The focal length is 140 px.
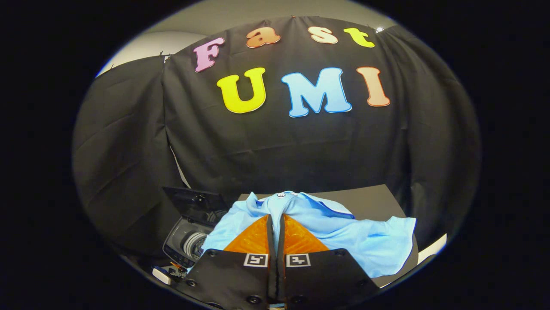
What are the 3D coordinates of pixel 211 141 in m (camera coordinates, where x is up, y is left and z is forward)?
(0.148, 0.466, 0.881)

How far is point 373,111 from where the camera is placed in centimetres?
62.2

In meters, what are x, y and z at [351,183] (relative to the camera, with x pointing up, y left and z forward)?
(-0.177, -0.488, 0.853)

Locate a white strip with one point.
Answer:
[434,247]

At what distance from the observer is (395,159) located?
68.0 cm

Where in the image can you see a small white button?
[280,195]

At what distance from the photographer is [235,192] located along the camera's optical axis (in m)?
1.019

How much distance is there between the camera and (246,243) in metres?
0.085

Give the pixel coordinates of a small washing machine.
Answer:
(189, 243)

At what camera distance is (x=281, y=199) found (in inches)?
6.30

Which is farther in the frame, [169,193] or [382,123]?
[382,123]

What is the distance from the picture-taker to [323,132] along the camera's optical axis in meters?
0.764

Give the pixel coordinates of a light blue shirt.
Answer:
[369, 241]

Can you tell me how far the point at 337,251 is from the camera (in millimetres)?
64

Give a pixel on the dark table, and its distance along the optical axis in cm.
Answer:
(378, 200), 23.0 cm

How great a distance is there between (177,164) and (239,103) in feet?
2.265

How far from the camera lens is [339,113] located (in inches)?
27.12

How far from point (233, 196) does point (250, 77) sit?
98.2 centimetres

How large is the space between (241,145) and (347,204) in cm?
77.9

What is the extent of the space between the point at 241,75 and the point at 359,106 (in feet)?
2.420

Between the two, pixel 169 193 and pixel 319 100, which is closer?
pixel 169 193

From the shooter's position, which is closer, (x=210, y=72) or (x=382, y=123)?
(x=382, y=123)
